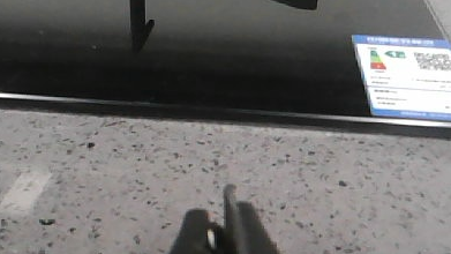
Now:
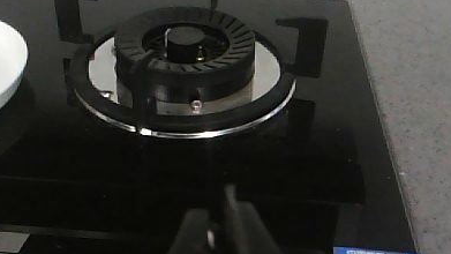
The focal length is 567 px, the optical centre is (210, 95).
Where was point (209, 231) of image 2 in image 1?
on the gripper
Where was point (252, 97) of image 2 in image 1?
out of view
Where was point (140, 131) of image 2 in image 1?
out of view
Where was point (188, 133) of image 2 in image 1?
out of view
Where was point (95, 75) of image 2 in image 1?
out of view
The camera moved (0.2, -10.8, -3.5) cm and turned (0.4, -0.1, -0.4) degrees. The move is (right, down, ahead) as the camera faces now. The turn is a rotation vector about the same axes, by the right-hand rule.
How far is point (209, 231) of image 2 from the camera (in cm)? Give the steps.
Match in image 1: it moves with the camera, so can't triangulate
Depth by eye ≈ 10.0 cm
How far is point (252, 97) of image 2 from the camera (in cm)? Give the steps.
Match in image 1: out of view, so can't triangulate
Depth by eye ≈ 41.6 cm
